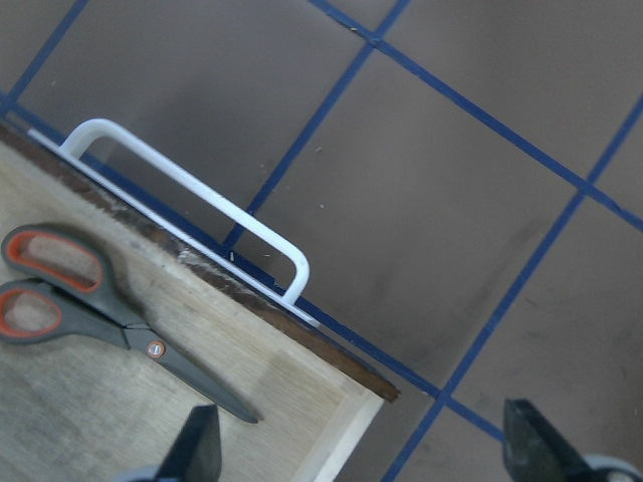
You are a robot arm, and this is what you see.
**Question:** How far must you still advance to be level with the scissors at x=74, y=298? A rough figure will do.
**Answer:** 14 cm

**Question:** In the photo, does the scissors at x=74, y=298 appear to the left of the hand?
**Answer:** Yes

